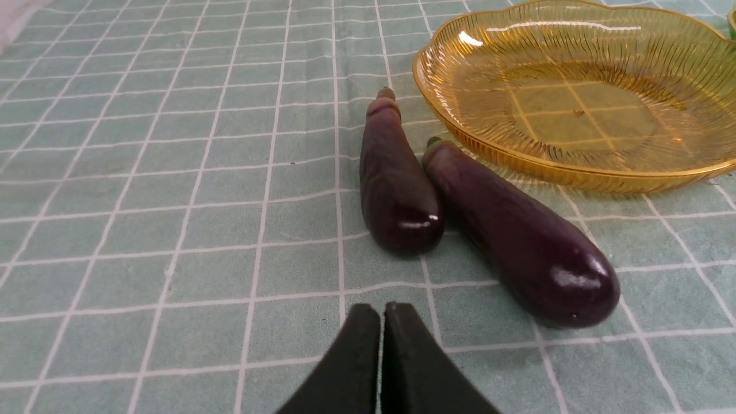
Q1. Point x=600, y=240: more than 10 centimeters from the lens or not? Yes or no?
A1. Yes

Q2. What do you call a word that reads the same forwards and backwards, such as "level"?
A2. A word that reads the same in both directions is called a palindrome.

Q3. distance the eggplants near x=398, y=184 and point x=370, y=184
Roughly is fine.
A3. About 2 centimeters

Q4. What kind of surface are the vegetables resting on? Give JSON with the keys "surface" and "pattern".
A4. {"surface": "grey-green cloth", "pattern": "grid of pale lines"}

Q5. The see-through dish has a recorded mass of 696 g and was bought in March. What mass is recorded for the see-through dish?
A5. The recorded mass of the see-through dish is 696 g.

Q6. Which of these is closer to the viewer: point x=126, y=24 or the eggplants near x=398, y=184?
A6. The eggplants near x=398, y=184

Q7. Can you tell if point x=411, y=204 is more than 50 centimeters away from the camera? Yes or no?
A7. No

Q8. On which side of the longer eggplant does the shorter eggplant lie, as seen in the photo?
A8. The shorter eggplant lies to the left of the longer one.

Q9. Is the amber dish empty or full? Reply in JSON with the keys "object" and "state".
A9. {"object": "amber dish", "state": "empty"}

